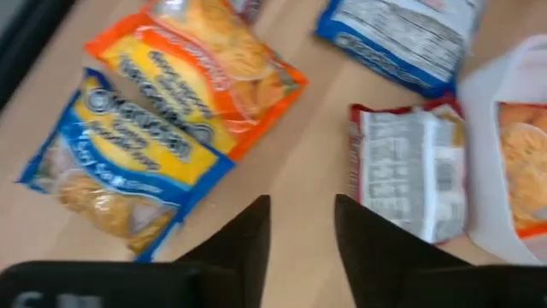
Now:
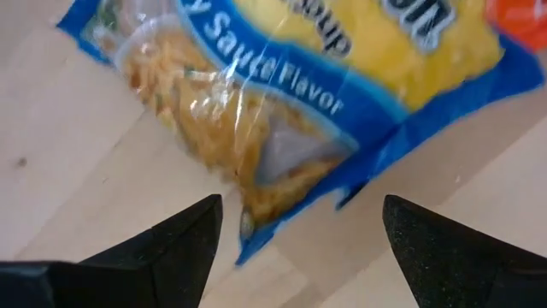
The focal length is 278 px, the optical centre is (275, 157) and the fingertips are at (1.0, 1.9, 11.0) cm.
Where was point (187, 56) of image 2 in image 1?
[89, 184]
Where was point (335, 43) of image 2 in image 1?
[153, 167]
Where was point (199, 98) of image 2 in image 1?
[96, 203]
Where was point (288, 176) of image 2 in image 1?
[147, 227]
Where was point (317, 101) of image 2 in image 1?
[152, 192]
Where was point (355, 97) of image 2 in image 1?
[169, 186]
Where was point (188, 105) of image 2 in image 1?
[93, 207]
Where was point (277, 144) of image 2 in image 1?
[136, 214]
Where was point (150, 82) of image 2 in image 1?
[73, 200]
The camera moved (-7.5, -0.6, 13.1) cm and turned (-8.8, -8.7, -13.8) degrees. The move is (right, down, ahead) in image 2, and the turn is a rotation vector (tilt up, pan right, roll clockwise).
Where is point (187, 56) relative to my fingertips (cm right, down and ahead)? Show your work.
Same point in image 1: (89, 184)
Lens distortion: small
With the camera's turn undone = (89, 184) rotated by (8.8, 8.7, 13.8) degrees = (147, 104)
Shift in y = 104 - 56 = 48 px
Pixels from centre = 104 - 157 = -53 px
Depth = (focal length · move down - pixels from centre · move ahead) / shift = (278 · (-0.6) - (-53) · 13.1) / 48 = (-166.8 - (-694.3)) / 48 = 527.5 / 48 = 11.0 cm
Right of the camera = (x - centre x) · depth / focal length = (187 - 275) · 11.0 / 278 = -3.5 cm
Down from the camera = (y - centre y) · depth / focal length = (56 - 157) · 11.0 / 278 = -4.0 cm
From the fingertips = (right, down, depth) - fingertips = (-3.5, -4.0, 11.0) - (1.0, 1.9, 11.0) = (-4.5, -5.9, 0.0) cm
Would the fingertips close on that exact spot? no
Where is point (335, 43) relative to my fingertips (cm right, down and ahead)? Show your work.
Same point in image 1: (153, 167)
Lens distortion: small
With the camera's turn undone = (153, 167) rotated by (8.8, 8.7, 13.8) degrees = (205, 102)
Shift in x = 205 - 335 = -130 px
Pixels from centre = 205 - 275 = -70 px
Depth = (focal length · move right - pixels from centre · move ahead) / shift = (278 · (-7.5) - (-70) · 13.1) / (-130) = (-2085 - (-917)) / (-130) = -1168 / (-130) = 9.0 cm
Right of the camera = (x - centre x) · depth / focal length = (335 - 275) · 9.0 / 278 = 1.9 cm
Down from the camera = (y - centre y) · depth / focal length = (43 - 157) · 9.0 / 278 = -3.7 cm
From the fingertips = (right, down, depth) - fingertips = (1.9, -3.7, 9.0) - (1.0, 1.9, 11.0) = (0.9, -5.6, -2.0) cm
Would the fingertips close on that exact spot? no
